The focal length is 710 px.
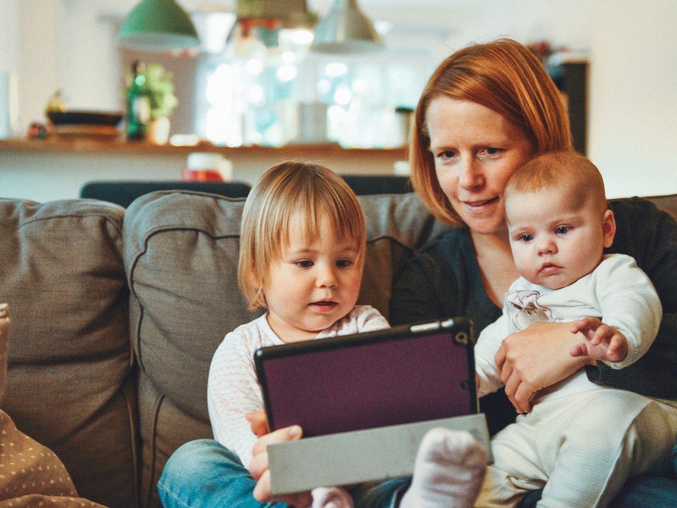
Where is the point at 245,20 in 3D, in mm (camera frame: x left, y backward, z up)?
(592, -4487, 1482)

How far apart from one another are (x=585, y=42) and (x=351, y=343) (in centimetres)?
511

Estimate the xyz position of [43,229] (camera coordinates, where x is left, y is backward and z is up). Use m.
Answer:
(0.58, -1.39, 0.05)

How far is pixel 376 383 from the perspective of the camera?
869 mm

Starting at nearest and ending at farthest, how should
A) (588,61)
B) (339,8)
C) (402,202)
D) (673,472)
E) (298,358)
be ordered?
(298,358) → (673,472) → (402,202) → (339,8) → (588,61)

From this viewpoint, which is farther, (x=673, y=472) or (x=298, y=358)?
(x=673, y=472)

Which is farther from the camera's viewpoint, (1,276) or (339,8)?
(339,8)

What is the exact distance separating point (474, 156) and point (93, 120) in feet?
9.00

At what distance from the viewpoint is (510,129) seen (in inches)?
51.2

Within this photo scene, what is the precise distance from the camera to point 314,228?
117cm

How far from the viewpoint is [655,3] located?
4.30 meters

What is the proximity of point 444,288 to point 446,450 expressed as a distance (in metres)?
0.65

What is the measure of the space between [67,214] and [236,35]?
3779 millimetres

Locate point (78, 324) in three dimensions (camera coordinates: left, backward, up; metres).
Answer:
(0.49, -1.33, -0.13)

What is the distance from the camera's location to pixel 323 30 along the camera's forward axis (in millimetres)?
4320

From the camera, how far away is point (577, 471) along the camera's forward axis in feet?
3.22

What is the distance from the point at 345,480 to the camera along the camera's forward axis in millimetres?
838

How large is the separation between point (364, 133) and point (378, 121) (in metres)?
0.23

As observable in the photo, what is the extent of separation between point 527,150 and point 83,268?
875 millimetres

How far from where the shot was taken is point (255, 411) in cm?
111

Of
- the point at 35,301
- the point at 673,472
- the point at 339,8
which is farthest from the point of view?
the point at 339,8

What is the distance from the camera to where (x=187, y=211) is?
1.43m

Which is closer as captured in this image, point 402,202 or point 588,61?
point 402,202
